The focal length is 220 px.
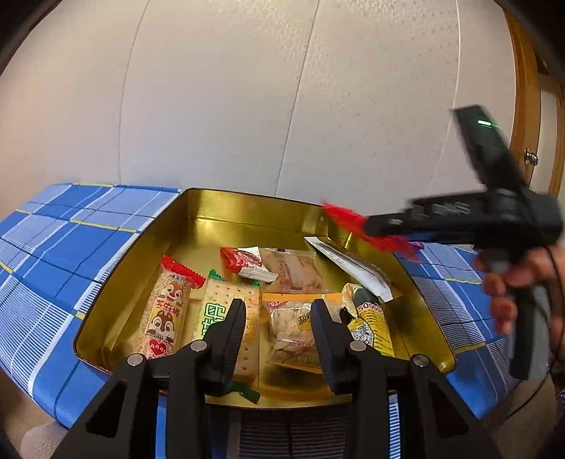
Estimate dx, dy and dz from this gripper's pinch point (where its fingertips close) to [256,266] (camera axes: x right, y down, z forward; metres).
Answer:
(-0.019, -0.015, 0.070)

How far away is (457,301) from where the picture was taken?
0.265 meters

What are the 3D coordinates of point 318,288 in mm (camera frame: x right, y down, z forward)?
(41, 43, 210)

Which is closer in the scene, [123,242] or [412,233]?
[412,233]

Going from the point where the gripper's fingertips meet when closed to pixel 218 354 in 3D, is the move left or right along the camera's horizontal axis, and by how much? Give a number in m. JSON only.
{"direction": "left", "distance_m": 0.022}

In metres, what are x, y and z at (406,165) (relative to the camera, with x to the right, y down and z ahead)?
(0.316, -0.195, 0.433)

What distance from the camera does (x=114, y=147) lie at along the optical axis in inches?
14.67

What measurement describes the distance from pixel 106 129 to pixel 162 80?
0.612ft

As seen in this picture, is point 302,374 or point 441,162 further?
point 441,162

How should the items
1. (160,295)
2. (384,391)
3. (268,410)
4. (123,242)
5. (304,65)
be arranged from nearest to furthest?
(384,391)
(268,410)
(160,295)
(123,242)
(304,65)

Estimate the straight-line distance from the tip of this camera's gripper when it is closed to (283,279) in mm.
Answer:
78

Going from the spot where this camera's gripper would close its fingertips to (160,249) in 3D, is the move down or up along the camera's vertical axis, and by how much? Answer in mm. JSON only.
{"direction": "up", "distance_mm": 30}

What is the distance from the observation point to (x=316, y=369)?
13.0 centimetres

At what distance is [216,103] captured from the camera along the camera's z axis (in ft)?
1.175

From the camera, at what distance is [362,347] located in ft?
0.227

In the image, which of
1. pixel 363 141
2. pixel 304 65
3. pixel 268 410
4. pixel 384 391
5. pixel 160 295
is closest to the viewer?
pixel 384 391

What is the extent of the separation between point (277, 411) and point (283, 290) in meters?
0.110

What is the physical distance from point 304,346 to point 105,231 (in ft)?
1.022

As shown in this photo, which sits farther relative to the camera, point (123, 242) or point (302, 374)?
point (123, 242)

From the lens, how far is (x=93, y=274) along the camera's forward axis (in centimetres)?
18.1

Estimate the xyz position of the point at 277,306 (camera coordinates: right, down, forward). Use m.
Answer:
(0.001, 0.052, 0.183)

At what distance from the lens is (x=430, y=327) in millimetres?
159

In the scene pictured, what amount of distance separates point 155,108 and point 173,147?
103 millimetres

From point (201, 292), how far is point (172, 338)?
2.45 inches

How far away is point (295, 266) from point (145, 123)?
1.456ft

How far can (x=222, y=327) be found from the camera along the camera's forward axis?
8.8 centimetres

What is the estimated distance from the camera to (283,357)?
136mm
